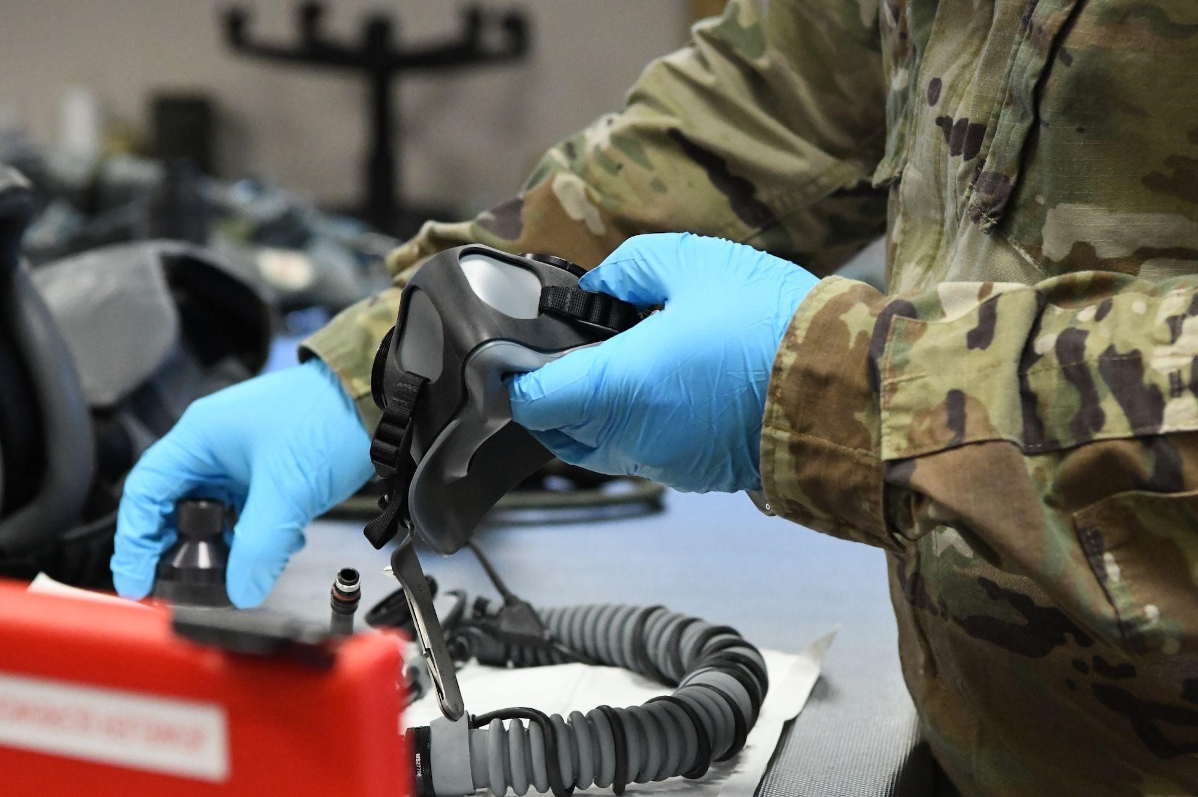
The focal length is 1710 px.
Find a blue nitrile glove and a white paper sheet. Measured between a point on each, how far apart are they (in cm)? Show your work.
Blue nitrile glove: at (669, 365), depth ≈ 69.1 cm
White paper sheet: at (634, 692), depth ≈ 86.1 cm
Difference across the image ≈ 16.2 cm
Depth difference = 86.1 - 69.1 = 17.0 cm
Distance = √(difference across the image² + depth difference²) = √(16.2² + 17.0²) = 23.5 cm
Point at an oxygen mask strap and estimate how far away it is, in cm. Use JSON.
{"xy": [394, 457], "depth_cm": 70.2}
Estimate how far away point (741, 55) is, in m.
0.921
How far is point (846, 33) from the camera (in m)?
0.885
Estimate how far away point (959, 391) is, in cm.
64.7
